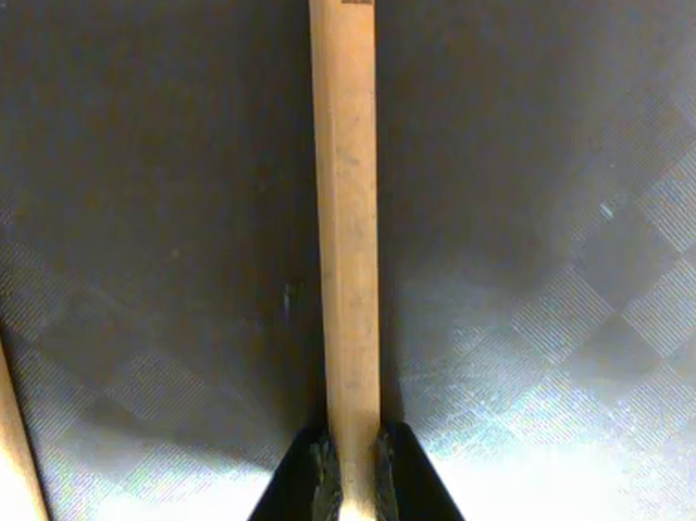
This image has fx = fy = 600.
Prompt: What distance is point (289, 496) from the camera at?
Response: 7.1 centimetres

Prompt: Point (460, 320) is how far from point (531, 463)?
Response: 3.0 centimetres

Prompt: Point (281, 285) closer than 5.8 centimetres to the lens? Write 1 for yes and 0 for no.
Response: 0

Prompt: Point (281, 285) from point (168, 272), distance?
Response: 1.6 centimetres

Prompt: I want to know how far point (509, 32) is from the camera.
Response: 7.5 centimetres

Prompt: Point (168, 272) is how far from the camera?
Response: 8.3 centimetres

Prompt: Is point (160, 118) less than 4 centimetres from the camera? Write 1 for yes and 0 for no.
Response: 0

